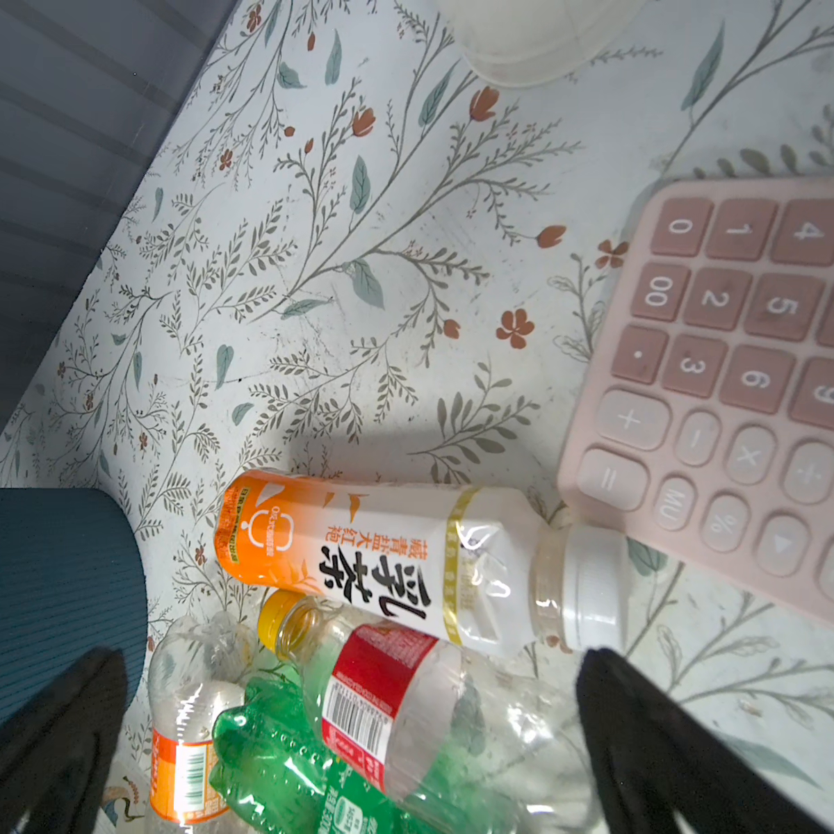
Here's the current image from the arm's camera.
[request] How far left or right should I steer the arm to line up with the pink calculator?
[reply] 135 millimeters to the right
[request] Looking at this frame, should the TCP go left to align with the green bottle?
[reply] Yes
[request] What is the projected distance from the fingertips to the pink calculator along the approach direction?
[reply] Approx. 57 millimeters
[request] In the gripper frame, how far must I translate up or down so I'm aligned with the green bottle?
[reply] 173 millimeters down
